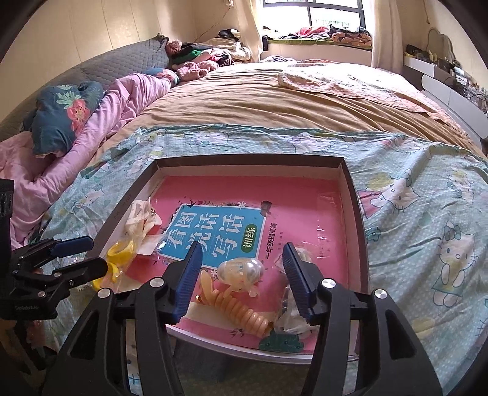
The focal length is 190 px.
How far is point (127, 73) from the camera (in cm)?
111.7
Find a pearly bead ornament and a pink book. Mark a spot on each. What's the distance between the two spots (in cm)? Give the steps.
Pearly bead ornament: at (241, 271), depth ~ 13.8 cm
Pink book: at (305, 198), depth ~ 22.5 cm
Difference in the image plane ~ 9.8 cm
Depth difference = 22.5 - 13.8 = 8.7 cm
Distance = sqrt(difference in the image plane**2 + depth difference**2) = sqrt(9.8**2 + 8.7**2) = 13.1 cm
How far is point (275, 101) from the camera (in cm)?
49.2
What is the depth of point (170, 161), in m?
0.295
